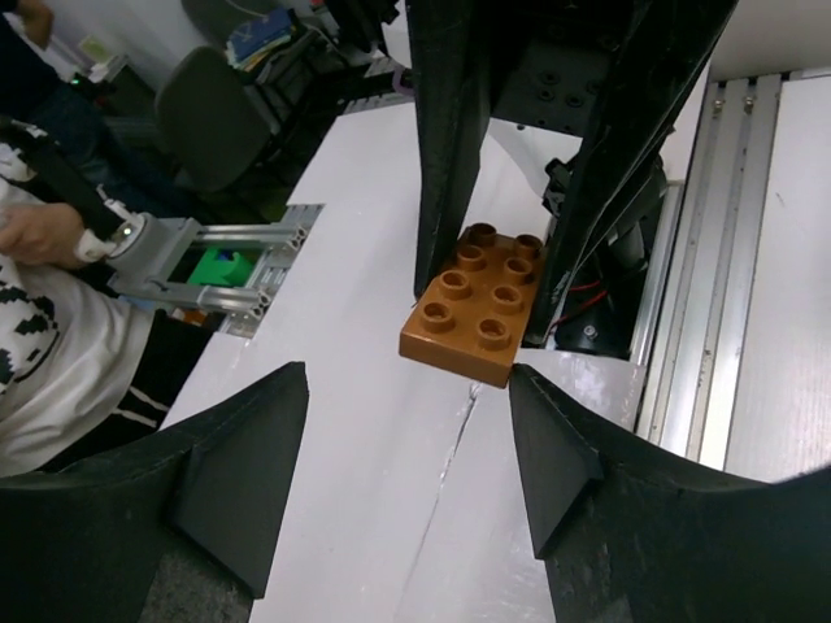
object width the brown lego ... 0.031 metres
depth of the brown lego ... 0.143 metres
